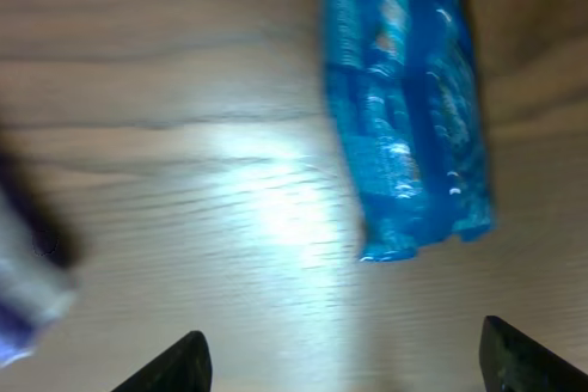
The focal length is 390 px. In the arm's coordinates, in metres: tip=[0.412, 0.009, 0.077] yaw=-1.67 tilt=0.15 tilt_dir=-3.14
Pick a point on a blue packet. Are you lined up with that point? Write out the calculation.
Blue packet: pixel (402, 96)
Where the gripper would land: (331, 182)
Error right in the picture ≈ 0.024 m
Error up in the picture ≈ 0.044 m
Picture right, in the arm's axes = (cos(yaw), sin(yaw)) = (cos(-1.67), sin(-1.67)) = (-0.099, -0.995)
Picture up, in the arm's axes = (-sin(yaw), cos(yaw)) = (0.995, -0.099)
Move = error right * picture right + error up * picture up = 0.024 * (-0.099, -0.995) + 0.044 * (0.995, -0.099) = (0.041, -0.028) m
Target = tip + move = (0.412, 0.009) + (0.041, -0.028) = (0.453, -0.019) m
Length of the move = sqrt(0.041^2 + (-0.028)^2) = 0.050 m
Lined up (within 0.02 m)? 0.050 >= 0.02, so no
